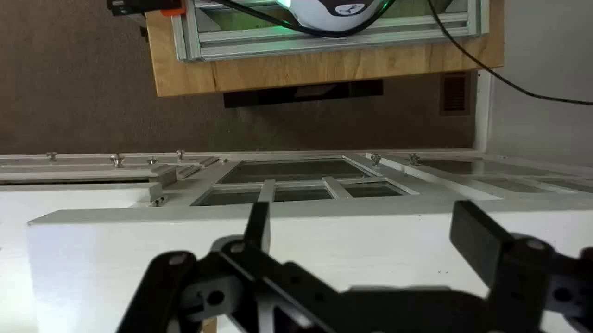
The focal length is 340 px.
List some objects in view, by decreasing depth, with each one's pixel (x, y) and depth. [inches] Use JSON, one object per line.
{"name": "brown floor vent", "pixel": [455, 89], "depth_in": 51.1}
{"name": "wooden table", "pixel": [173, 77], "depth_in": 22.6}
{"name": "silver aluminum frame", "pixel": [191, 45], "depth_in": 21.1}

